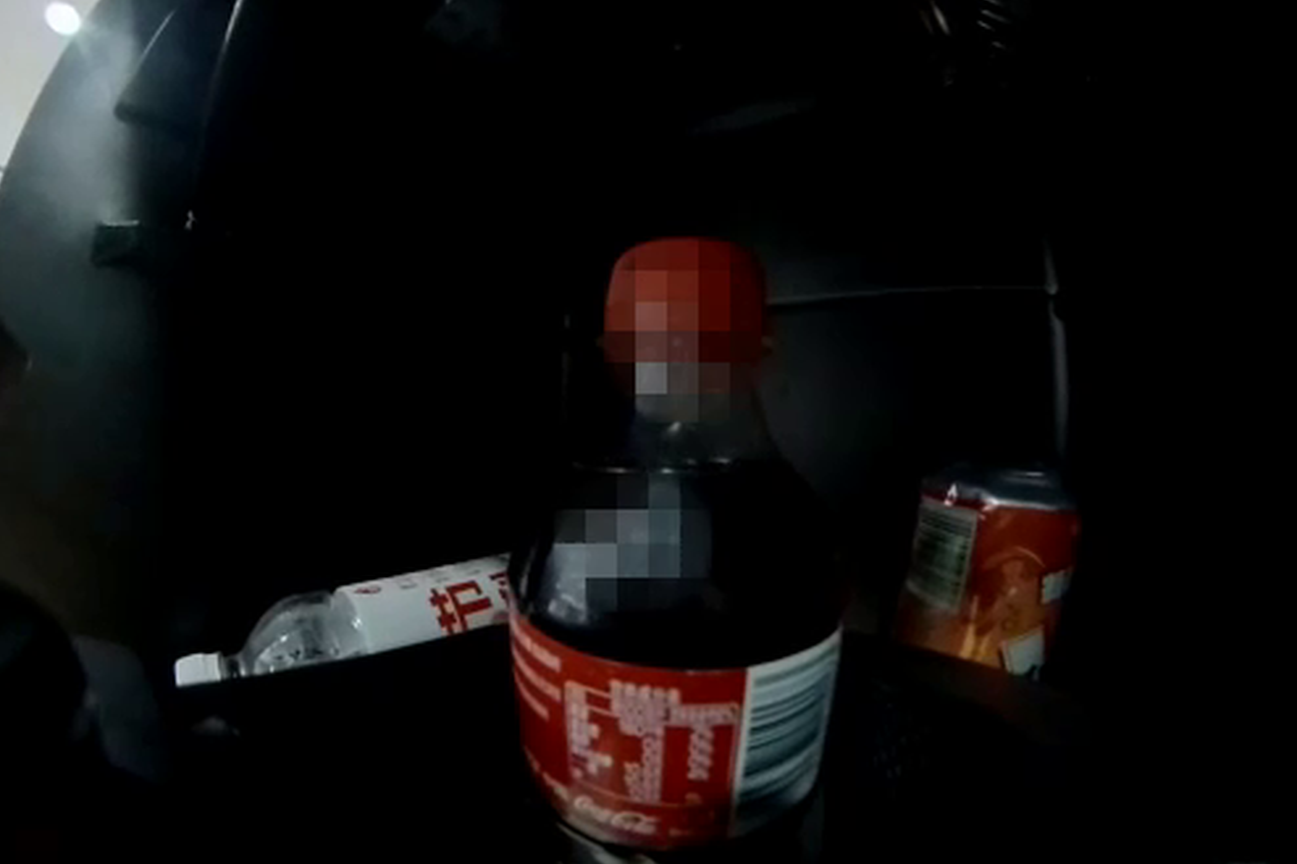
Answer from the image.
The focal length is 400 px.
Looking at the red cap at (x=683, y=300), how wide is it? Tell me briefly.
About 2.7 cm, judging by the image.
